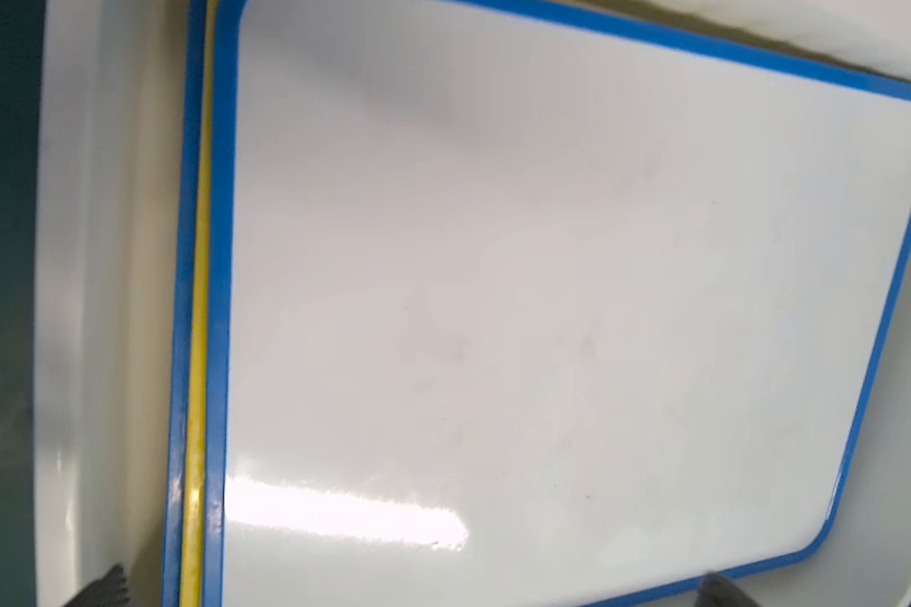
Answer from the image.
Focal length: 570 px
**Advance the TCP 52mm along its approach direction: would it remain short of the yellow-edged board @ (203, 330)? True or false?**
true

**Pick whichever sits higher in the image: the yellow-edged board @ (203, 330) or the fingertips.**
the yellow-edged board @ (203, 330)

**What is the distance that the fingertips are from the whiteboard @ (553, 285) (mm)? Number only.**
114

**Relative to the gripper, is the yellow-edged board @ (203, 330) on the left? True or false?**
true

